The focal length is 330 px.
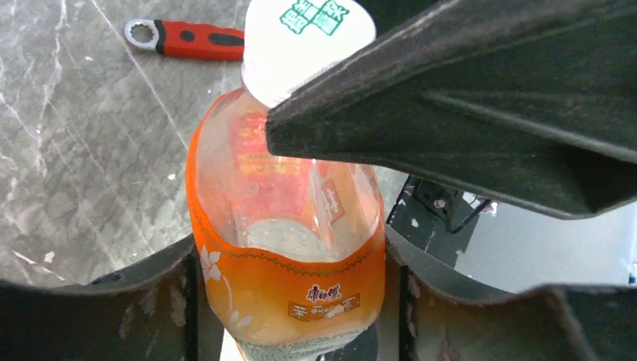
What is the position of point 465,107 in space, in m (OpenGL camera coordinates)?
(0.028, 0.014, -0.061)

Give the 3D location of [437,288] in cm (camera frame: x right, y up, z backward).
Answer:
(2.5, -2.2, -6.8)

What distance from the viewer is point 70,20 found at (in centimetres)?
29.5

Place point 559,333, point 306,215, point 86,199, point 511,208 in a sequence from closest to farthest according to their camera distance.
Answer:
point 559,333 → point 306,215 → point 86,199 → point 511,208

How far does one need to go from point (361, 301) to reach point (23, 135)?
31.7cm

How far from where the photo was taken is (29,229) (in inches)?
10.06

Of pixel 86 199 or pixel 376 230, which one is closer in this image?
pixel 376 230

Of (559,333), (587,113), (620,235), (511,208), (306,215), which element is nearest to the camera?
(559,333)

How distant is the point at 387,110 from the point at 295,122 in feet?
0.062

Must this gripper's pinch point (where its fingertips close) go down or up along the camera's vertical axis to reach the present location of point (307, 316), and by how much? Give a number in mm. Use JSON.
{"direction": "down", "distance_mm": 18}

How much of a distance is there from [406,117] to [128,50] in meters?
0.338

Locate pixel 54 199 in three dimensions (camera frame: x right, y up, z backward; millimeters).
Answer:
(-218, -14, -266)

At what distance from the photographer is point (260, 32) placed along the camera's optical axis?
0.222 ft

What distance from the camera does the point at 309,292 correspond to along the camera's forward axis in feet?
0.274

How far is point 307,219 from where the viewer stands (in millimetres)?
84

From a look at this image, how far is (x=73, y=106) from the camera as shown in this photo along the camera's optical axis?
0.930ft

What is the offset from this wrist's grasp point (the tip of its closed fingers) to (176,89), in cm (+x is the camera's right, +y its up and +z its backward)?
(-13.6, 11.1, -17.4)

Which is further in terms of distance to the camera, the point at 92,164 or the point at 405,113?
the point at 92,164

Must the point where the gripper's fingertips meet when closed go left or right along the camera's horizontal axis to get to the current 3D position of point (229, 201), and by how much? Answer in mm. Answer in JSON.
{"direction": "left", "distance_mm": 17}

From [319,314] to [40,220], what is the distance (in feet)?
0.932

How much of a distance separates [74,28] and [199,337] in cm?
33.2

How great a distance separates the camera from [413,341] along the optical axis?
80 millimetres

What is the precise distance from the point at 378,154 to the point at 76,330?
66 mm

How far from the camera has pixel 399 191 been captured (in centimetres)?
41.5

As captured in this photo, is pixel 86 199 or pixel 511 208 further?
pixel 511 208

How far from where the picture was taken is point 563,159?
76mm

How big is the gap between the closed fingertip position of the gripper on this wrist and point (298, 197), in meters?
0.067
